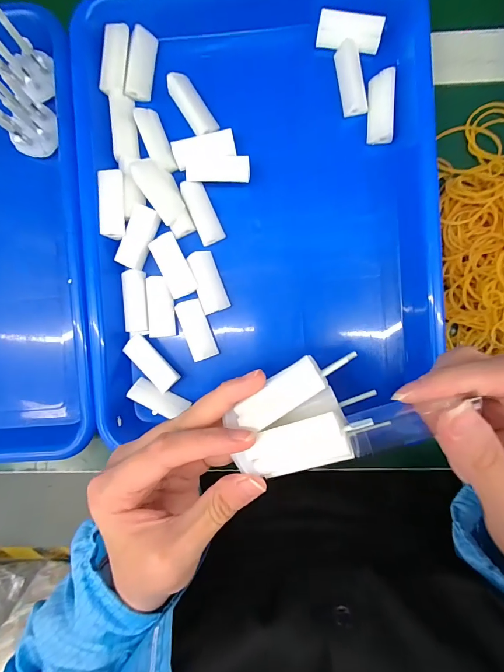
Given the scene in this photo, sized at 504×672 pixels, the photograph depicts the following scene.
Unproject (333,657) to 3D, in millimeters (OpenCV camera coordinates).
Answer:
(37, 148, 157)

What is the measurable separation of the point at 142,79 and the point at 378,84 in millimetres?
174

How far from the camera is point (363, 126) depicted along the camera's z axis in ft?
0.84

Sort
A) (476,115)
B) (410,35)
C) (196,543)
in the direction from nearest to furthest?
(196,543) → (410,35) → (476,115)

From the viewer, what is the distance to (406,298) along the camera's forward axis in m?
0.26

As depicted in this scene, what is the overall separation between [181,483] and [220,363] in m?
0.09

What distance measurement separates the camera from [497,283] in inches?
9.35

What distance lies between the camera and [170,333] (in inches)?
10.41

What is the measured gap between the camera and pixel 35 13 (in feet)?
0.79

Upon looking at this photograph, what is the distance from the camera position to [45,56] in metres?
0.25

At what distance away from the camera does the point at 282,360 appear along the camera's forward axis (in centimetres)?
27.0

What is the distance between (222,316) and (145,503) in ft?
0.45

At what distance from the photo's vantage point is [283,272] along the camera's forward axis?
26.8 cm

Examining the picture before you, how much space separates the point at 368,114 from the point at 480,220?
0.370ft

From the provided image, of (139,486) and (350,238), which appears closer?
(139,486)

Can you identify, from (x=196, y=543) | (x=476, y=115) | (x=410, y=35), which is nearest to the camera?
(x=196, y=543)

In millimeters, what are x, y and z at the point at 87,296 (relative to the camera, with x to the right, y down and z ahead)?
(-117, -29, 244)

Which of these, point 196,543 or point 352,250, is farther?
point 352,250

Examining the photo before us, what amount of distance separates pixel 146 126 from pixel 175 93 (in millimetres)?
32

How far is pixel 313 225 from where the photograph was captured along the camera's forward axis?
26.5cm

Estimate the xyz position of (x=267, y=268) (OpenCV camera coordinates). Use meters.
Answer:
(0.012, -0.053, 0.266)

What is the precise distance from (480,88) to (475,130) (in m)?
0.05

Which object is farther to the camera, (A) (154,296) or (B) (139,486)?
(A) (154,296)
